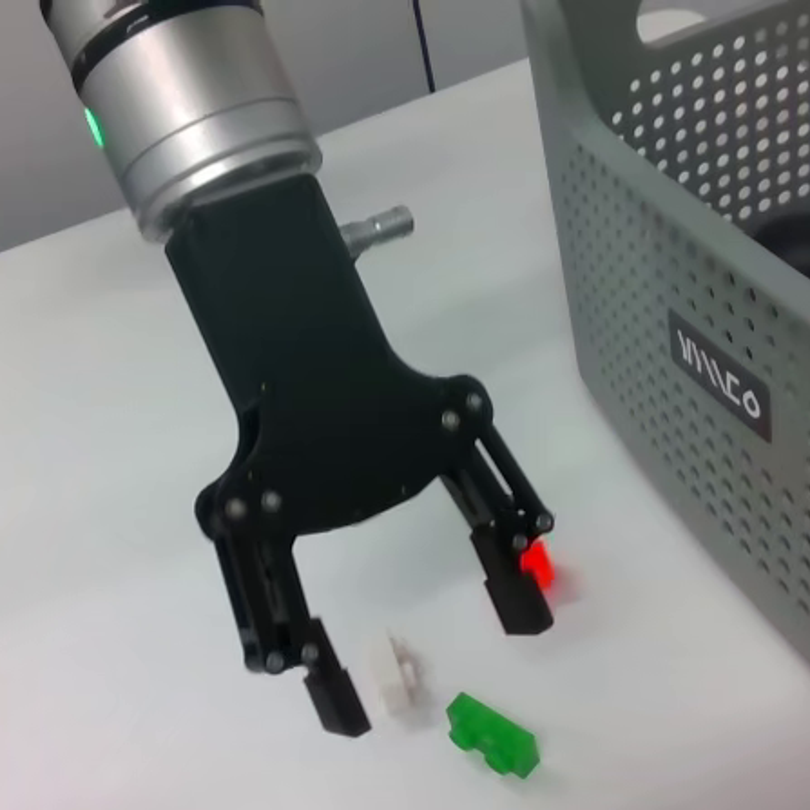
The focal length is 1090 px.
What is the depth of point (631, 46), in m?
0.470
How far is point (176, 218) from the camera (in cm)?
29.5
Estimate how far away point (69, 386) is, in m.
0.635
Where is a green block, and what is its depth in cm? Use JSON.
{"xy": [510, 751], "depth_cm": 36.9}
